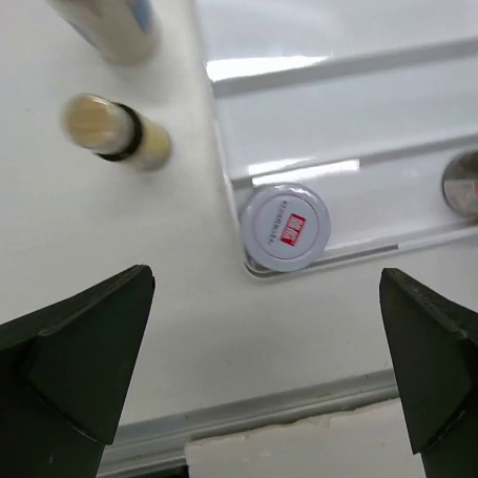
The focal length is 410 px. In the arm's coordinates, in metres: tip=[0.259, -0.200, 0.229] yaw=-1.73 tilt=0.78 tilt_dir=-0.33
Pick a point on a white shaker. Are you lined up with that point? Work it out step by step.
White shaker: at (98, 11)
Going straight down, the gripper lands at: (241, 231)
Error right in the picture: about -0.082 m
Error up in the picture: about 0.135 m
Picture right, in the arm's axes = (cos(yaw), sin(yaw)) = (cos(-1.73), sin(-1.73)) = (-0.159, -0.987)
Picture up, in the arm's axes = (-sin(yaw), cos(yaw)) = (0.987, -0.159)
Move = error right * picture right + error up * picture up = -0.082 * (-0.159, -0.987) + 0.135 * (0.987, -0.159) = (0.146, 0.059) m
Goal = tip + move = (0.259, -0.200) + (0.146, 0.059) = (0.405, -0.141) m
Length of the move = sqrt(0.146^2 + 0.059^2) = 0.157 m
Lined up (within 0.02 m)? 0.157 >= 0.02, so no
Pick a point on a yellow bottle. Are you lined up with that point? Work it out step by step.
Yellow bottle: at (117, 131)
Going straight down, the gripper lands at: (241, 231)
Error right in the picture: about -0.066 m
Error up in the picture: about 0.060 m
Picture right, in the arm's axes = (cos(yaw), sin(yaw)) = (cos(-1.73), sin(-1.73)) = (-0.159, -0.987)
Picture up, in the arm's axes = (-sin(yaw), cos(yaw)) = (0.987, -0.159)
Move = error right * picture right + error up * picture up = -0.066 * (-0.159, -0.987) + 0.060 * (0.987, -0.159) = (0.070, 0.056) m
Goal = tip + move = (0.259, -0.200) + (0.070, 0.056) = (0.329, -0.144) m
Length of the move = sqrt(0.070^2 + 0.056^2) = 0.090 m
Lined up (within 0.02 m)? 0.090 >= 0.02, so no
